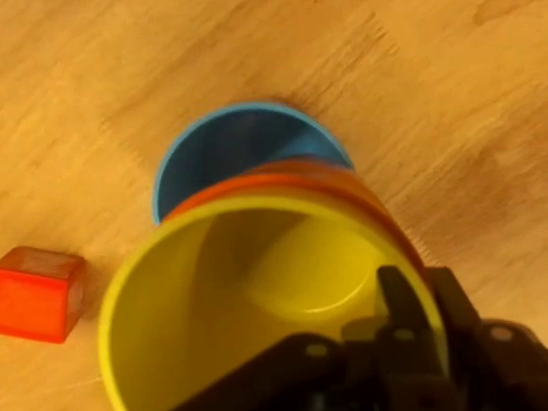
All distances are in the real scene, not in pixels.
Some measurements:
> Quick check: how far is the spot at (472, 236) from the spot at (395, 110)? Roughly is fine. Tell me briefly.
Around 8 cm.
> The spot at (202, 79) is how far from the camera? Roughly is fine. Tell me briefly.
30 cm, roughly.
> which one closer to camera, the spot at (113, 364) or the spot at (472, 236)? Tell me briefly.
The spot at (113, 364).
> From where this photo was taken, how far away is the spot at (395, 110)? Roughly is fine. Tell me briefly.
Close to 30 cm.
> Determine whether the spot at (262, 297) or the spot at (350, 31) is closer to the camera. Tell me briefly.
Pretty sure it's the spot at (262, 297).
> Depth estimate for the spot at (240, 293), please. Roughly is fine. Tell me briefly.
23 cm.
